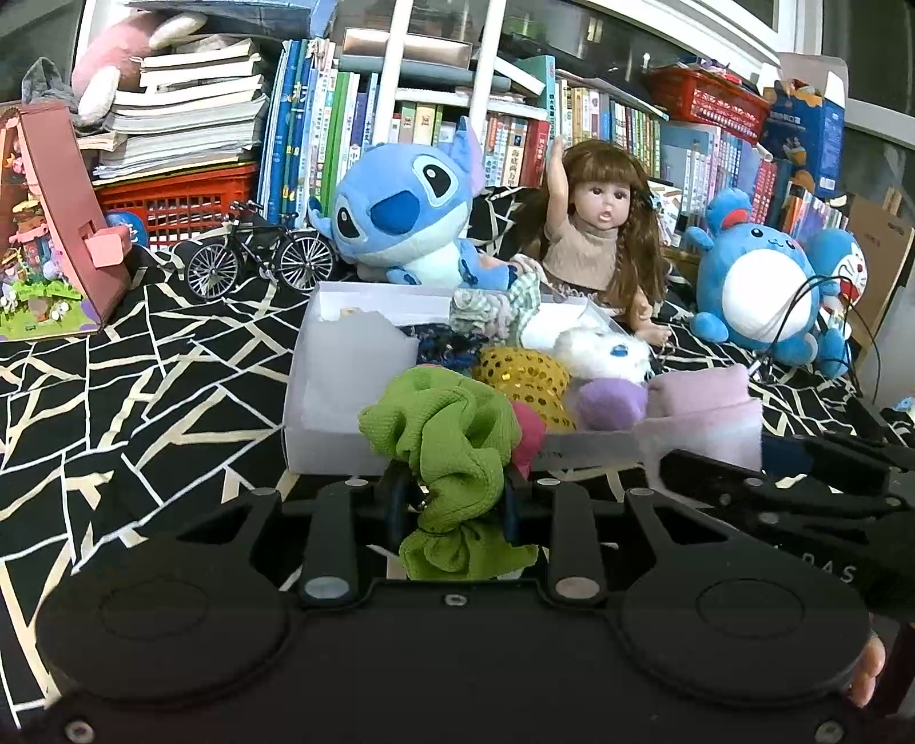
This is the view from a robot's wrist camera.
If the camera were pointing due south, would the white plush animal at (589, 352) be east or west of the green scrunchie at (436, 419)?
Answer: West.
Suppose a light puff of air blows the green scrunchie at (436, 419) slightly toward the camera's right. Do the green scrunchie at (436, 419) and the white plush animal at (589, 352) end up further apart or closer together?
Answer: Closer together.
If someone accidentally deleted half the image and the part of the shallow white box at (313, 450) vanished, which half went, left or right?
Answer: Left.
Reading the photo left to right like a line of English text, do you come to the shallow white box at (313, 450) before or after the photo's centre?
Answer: Before.
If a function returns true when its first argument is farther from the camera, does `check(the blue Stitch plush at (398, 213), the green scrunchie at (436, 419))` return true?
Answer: Yes.
